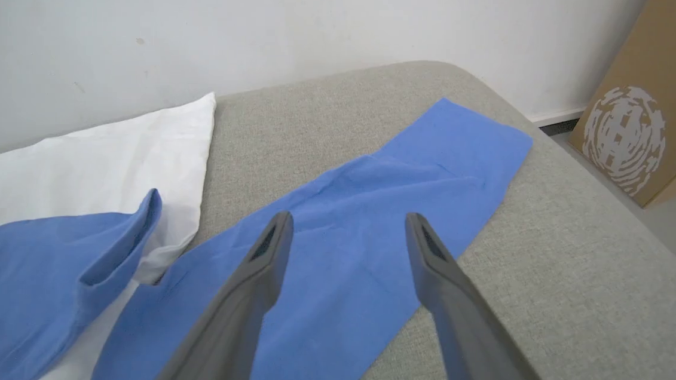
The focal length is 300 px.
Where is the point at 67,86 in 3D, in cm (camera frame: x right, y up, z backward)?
(-42.9, 16.5, -46.2)

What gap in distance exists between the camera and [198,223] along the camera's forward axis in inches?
8.67

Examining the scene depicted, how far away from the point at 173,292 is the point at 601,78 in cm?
95.3

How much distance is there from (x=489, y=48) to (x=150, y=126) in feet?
1.95

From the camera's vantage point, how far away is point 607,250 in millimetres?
191

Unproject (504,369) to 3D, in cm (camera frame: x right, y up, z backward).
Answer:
(3.3, -3.5, -5.6)

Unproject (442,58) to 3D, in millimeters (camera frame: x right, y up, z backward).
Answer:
(203, 255, -555)

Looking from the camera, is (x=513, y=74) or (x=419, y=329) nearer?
(x=419, y=329)

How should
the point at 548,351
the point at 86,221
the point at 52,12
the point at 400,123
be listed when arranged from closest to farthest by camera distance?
the point at 548,351
the point at 86,221
the point at 400,123
the point at 52,12

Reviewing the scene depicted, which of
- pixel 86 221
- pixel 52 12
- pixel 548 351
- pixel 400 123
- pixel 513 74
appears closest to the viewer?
pixel 548 351

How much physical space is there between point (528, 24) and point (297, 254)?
2.085ft

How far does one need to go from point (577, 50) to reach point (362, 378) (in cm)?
79.1

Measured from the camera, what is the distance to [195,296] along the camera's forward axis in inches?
7.15

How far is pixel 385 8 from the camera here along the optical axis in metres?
0.47

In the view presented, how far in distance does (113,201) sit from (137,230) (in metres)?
0.08

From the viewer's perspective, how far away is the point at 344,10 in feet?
1.52

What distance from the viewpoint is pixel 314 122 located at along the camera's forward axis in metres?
0.30

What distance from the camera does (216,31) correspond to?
44.8 centimetres

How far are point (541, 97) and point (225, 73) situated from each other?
70.2 cm

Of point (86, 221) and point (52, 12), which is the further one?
point (52, 12)

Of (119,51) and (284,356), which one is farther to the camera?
(119,51)

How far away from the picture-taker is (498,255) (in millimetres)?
193

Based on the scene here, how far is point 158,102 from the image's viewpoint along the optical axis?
51.2cm
